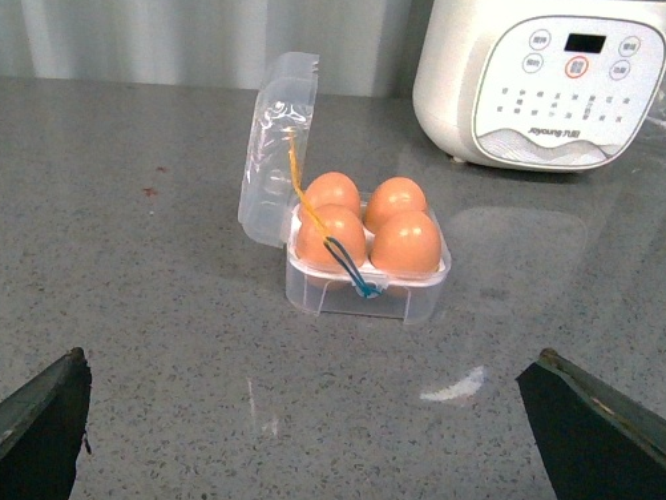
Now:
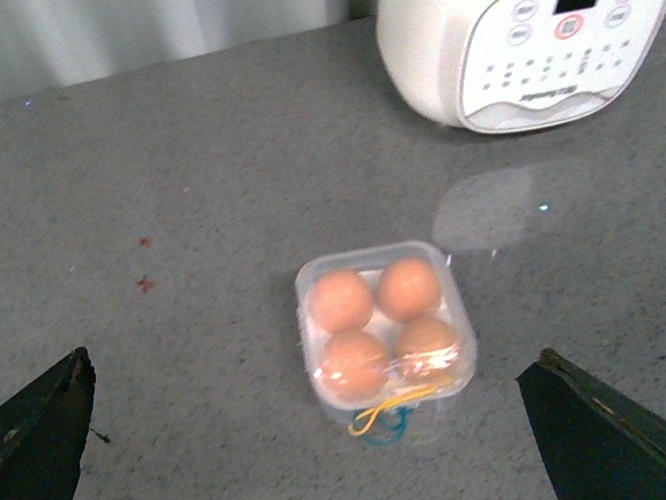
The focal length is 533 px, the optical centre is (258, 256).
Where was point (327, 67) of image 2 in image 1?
[364, 114]
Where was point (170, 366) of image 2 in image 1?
[149, 241]
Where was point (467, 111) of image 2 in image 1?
[479, 130]
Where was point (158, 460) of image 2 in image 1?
[108, 295]
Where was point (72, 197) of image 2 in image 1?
[110, 135]
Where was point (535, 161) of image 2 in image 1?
[536, 196]
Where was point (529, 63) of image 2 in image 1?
[539, 94]
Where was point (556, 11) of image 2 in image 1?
[566, 48]
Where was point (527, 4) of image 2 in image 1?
[541, 35]
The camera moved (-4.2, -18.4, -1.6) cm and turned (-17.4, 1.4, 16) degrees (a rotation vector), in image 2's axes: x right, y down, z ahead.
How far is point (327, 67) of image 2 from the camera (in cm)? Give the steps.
Same point in image 1: (364, 114)
Lens distortion: small
Without the rotation = (364, 114) rotated by (17.4, -1.4, -16) degrees = (291, -105)
Shift in y = -105 − 67 = -172 px
Pixels from centre = -105 − 256 = -361 px
Depth = (focal length × move down − pixels from centre × move ahead) ÷ shift = (533 × (-18.4) − (-361) × (-1.6)) ÷ (-172) = (-9807.2 − 577.6) ÷ (-172) = -10384.8 ÷ (-172) = 60.4 cm
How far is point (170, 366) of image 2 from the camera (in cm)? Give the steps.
Same point in image 1: (149, 241)
Lens distortion: small
Without the rotation = (149, 241) rotated by (17.4, -1.4, -16) degrees = (107, 109)
Shift in y = 109 − 366 = -257 px
Pixels from centre = 109 − 256 = -147 px
Depth = (focal length × move down − pixels from centre × move ahead) ÷ shift = (533 × (-18.4) − (-147) × (-1.6)) ÷ (-257) = (-9807.2 − 235.2) ÷ (-257) = -10042.4 ÷ (-257) = 39.1 cm
